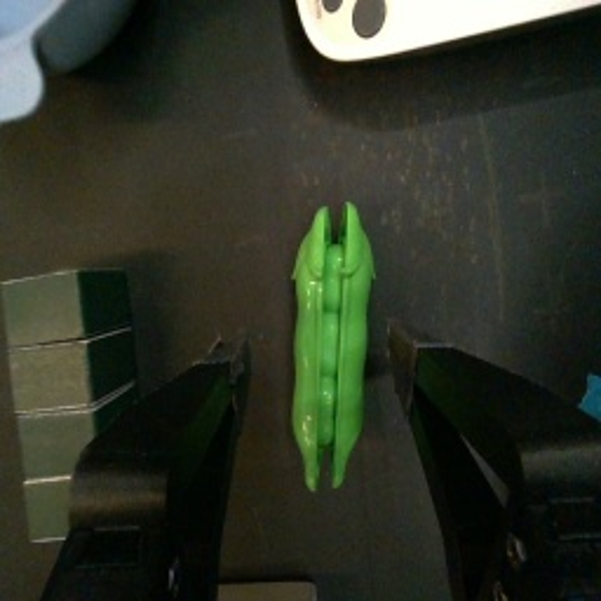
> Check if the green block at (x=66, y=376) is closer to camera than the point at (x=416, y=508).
Yes.
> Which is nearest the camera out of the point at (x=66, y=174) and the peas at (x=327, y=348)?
The peas at (x=327, y=348) is closer to the camera.
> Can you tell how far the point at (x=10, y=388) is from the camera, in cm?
19.6 centimeters from the camera.
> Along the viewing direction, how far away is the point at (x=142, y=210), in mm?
It's roughly 188 millimeters from the lens.
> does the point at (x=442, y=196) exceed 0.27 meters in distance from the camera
No.
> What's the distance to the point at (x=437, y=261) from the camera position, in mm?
It's roughly 180 millimeters from the lens.
